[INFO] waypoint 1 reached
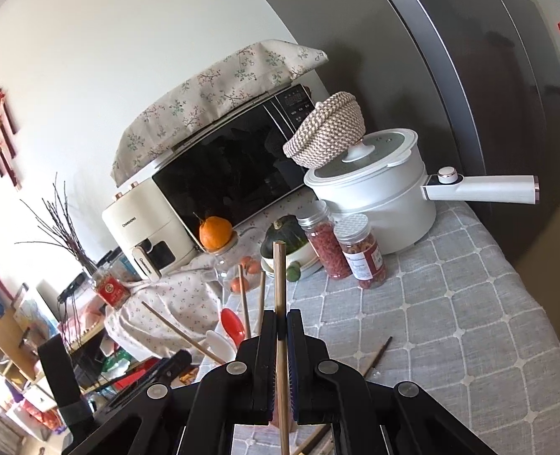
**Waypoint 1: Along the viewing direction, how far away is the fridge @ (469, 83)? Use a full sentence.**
The fridge @ (469, 83) sits 327 mm from the camera.

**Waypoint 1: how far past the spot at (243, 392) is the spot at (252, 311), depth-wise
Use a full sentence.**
Subtracting the depth of the spot at (243, 392) from that of the spot at (252, 311) gives 464 mm.

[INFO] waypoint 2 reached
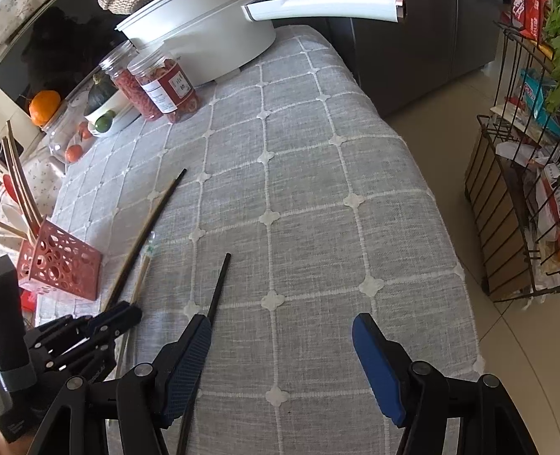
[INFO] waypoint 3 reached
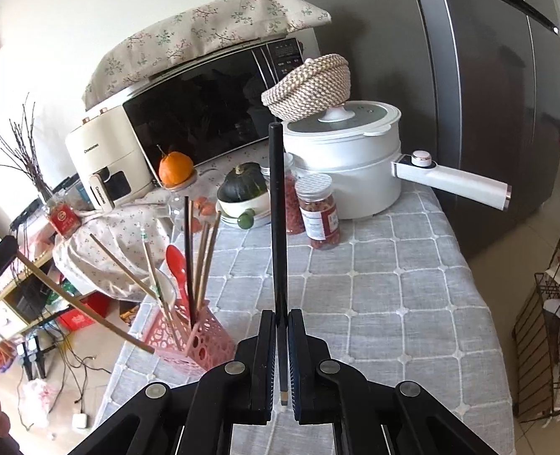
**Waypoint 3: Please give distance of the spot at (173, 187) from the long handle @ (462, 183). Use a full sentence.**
The real-world distance between the spot at (173, 187) and the long handle @ (462, 183) is approximately 562 mm.

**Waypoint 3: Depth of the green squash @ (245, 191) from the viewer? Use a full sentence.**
Measured from the camera, the green squash @ (245, 191) is 516 mm away.

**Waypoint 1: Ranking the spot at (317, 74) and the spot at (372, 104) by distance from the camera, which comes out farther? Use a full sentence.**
Of the spot at (317, 74) and the spot at (372, 104), the more distant from the viewpoint is the spot at (317, 74).

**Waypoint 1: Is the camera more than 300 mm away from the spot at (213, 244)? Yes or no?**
yes

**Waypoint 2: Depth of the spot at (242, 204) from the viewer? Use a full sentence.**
Judging by eye, the spot at (242, 204) is 232 mm from the camera.

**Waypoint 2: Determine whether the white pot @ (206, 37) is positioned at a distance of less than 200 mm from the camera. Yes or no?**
no

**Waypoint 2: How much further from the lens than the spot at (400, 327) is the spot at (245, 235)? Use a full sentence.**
The offset in depth of the spot at (245, 235) relative to the spot at (400, 327) is 71 mm.

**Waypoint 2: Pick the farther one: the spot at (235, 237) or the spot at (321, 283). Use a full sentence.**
Between the spot at (235, 237) and the spot at (321, 283), the more distant from the lens is the spot at (235, 237).

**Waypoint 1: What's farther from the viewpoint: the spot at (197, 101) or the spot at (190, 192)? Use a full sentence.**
Between the spot at (197, 101) and the spot at (190, 192), the object deeper in the scene is the spot at (190, 192).

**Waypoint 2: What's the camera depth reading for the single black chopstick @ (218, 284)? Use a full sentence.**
The distance from the camera to the single black chopstick @ (218, 284) is 201 mm.

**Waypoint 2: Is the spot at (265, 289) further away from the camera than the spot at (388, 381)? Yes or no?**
yes

